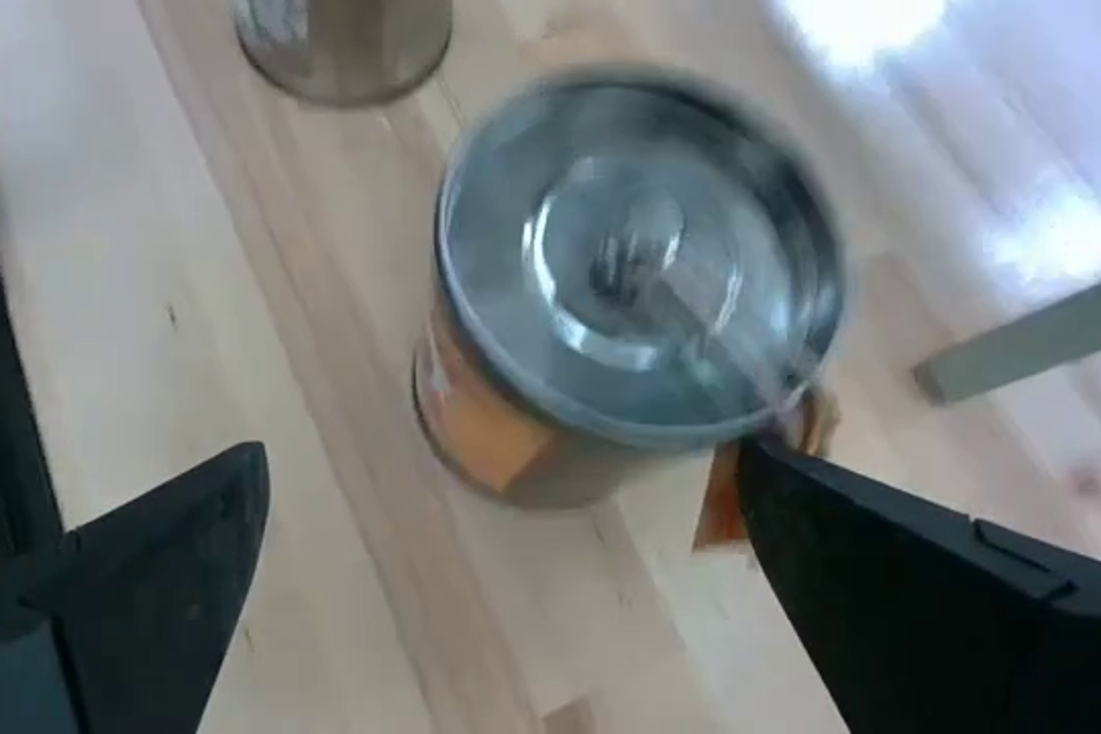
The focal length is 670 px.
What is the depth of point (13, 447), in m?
0.18
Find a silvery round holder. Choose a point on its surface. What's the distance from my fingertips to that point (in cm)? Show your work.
Where the fingertips would meet: at (521, 478), depth ≈ 10.9 cm
Silvery round holder: at (345, 51), depth ≈ 21.1 cm
Forward = object depth - fingertip depth = 21.1 - 10.9 = 10.2 cm
Right of the fingertips ≈ -4.6 cm
Down from the fingertips ≈ -11.8 cm
Distance = √(forward² + right² + down²) = √(10.2² + (-4.6)² + (-11.8)²) = 16.3 cm
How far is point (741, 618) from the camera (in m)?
0.19
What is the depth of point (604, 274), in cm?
11.2
